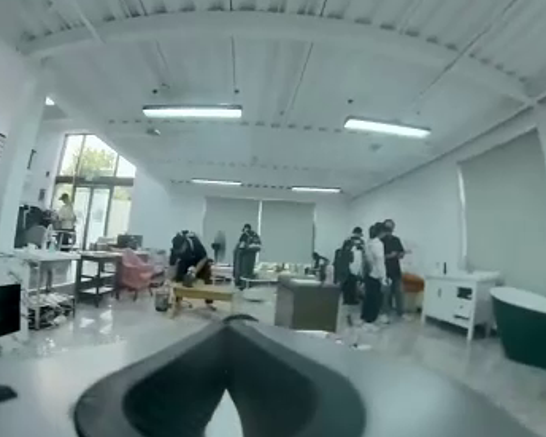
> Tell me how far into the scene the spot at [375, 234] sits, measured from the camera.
approximately 359.0 cm
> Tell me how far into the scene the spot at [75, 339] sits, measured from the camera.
approximately 168.0 cm
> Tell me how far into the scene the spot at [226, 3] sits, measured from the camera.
approximately 142.0 cm
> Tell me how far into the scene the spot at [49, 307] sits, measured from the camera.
approximately 180.3 cm
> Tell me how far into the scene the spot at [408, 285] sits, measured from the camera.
approximately 390.7 cm
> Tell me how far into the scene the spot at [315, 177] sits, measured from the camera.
approximately 494.7 cm
